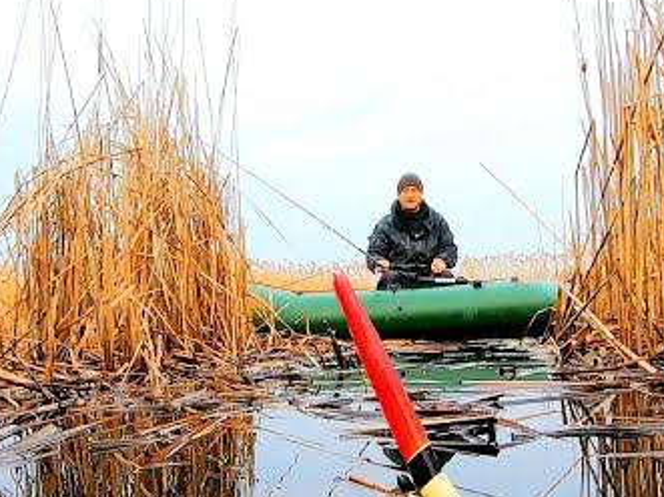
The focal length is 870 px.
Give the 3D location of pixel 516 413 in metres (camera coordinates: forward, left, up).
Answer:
(1.85, -0.40, -0.36)

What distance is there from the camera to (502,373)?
9.02 feet

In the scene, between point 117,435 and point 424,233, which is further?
point 424,233

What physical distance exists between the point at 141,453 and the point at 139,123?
185cm

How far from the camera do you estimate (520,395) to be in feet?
6.88

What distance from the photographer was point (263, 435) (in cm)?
165

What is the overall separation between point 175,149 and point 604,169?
149 centimetres

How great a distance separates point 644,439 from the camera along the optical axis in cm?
138

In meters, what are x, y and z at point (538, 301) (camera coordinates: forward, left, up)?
(5.37, -1.29, -0.33)

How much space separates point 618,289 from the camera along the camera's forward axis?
2695 mm

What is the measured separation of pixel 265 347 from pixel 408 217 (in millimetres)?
3614

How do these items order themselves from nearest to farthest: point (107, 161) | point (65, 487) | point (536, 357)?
point (65, 487), point (107, 161), point (536, 357)

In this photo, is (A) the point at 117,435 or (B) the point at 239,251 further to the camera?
(B) the point at 239,251

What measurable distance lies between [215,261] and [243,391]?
3.63 feet

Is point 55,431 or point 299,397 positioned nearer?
point 55,431

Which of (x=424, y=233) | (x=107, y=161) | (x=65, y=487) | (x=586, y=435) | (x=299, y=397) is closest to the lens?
(x=65, y=487)

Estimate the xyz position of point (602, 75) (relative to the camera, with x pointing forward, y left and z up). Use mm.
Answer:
(2453, -763, 488)

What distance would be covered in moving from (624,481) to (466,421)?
0.54 metres

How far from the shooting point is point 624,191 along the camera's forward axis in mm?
2458

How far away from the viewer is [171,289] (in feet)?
10.1

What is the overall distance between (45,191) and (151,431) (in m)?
0.84

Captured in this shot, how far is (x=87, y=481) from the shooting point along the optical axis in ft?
4.14

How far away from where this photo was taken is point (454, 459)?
1358mm
